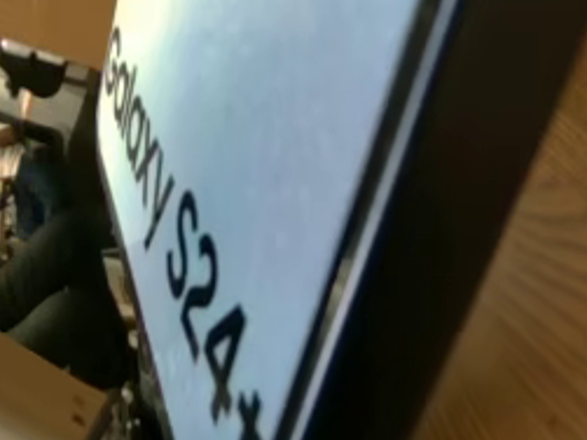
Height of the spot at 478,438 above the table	0 centimetres.
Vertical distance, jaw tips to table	25 centimetres.
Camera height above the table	29 centimetres.
